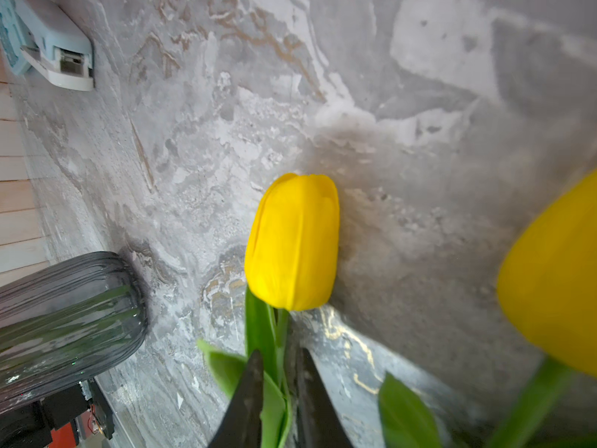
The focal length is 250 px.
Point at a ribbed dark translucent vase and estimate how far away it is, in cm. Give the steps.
Location: (48, 330)
Edge pixels: (5, 285), (50, 393)
Size in pixels = √((50 − 5)² + (393 − 285)²) = 117 px
Actual size ≈ 8.5 cm
Depth = focal length × actual size ÷ size in pixels = 250 × 8.5 ÷ 117 = 18.2 cm
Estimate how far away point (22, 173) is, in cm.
55.3
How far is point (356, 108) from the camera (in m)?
0.08
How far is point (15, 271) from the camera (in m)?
0.60
